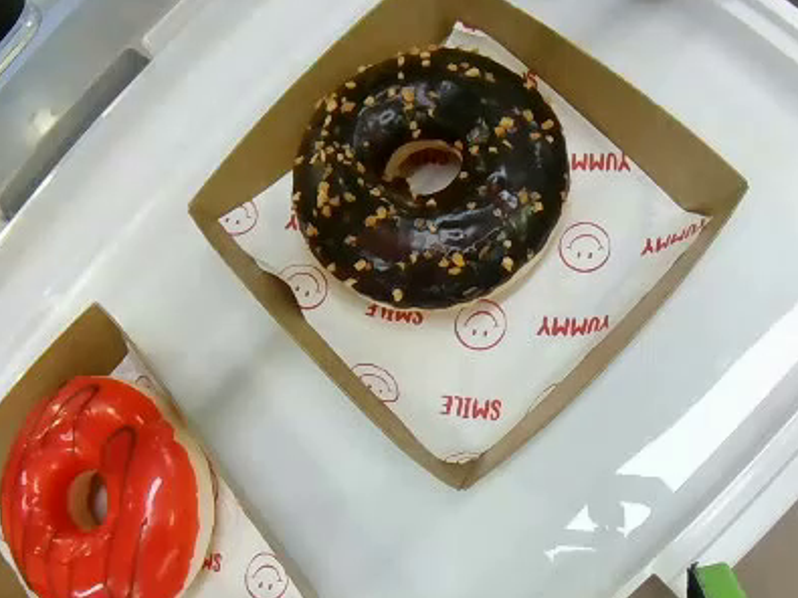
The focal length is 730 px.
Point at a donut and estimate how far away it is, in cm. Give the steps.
Location: (429, 251)
Endpoints: (312, 119), (549, 238)
Apparent size = sqrt((549 - 312)^2 + (238 - 119)^2) = 265 px
True size ≈ 8.8 cm
Depth = focal length * true size / apparent size = 730 * 8.8 / 265 = 24.2 cm
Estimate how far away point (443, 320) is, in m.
0.243
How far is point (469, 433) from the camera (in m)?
0.238
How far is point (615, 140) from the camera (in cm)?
24.8
